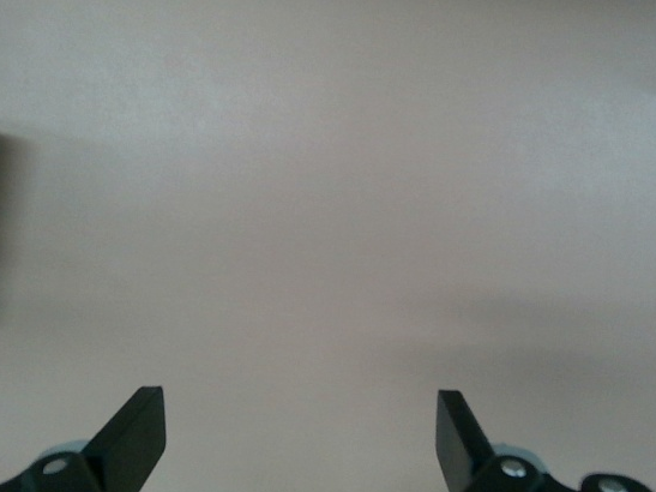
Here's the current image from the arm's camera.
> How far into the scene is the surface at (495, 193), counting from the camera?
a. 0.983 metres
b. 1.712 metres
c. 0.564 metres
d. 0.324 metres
c.
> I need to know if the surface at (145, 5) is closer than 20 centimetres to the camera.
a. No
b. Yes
a.
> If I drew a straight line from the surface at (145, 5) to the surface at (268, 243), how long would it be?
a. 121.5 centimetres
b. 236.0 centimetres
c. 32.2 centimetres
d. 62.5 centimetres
c.
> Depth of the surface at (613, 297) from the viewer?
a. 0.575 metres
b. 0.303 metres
a.
